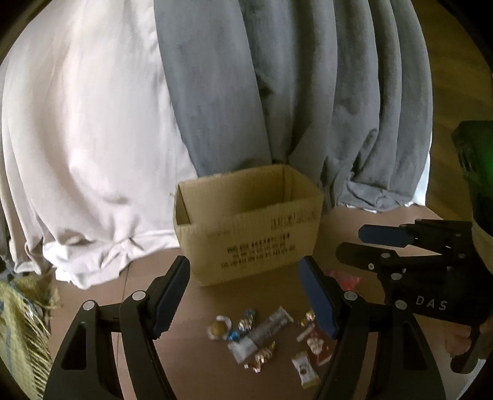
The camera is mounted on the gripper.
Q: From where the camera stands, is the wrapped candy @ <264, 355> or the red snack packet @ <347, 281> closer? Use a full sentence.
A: Depth-wise, of the wrapped candy @ <264, 355> and the red snack packet @ <347, 281>, the nearer is the wrapped candy.
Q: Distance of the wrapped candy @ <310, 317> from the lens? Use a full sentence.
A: The camera depth at the wrapped candy @ <310, 317> is 242 mm.
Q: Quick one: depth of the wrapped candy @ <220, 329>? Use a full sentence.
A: The camera is separated from the wrapped candy @ <220, 329> by 244 mm.
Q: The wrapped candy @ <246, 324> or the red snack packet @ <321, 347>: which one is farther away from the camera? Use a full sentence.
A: Between the wrapped candy @ <246, 324> and the red snack packet @ <321, 347>, the object deeper in the scene is the wrapped candy.
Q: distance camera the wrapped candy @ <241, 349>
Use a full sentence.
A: The distance between the camera and the wrapped candy @ <241, 349> comes out to 213 mm.
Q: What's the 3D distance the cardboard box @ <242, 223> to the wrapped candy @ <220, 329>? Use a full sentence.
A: Going straight from the cardboard box @ <242, 223> to the wrapped candy @ <220, 329> covers 166 mm.
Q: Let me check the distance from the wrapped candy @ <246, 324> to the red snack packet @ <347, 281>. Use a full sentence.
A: The distance of the wrapped candy @ <246, 324> from the red snack packet @ <347, 281> is about 180 mm.
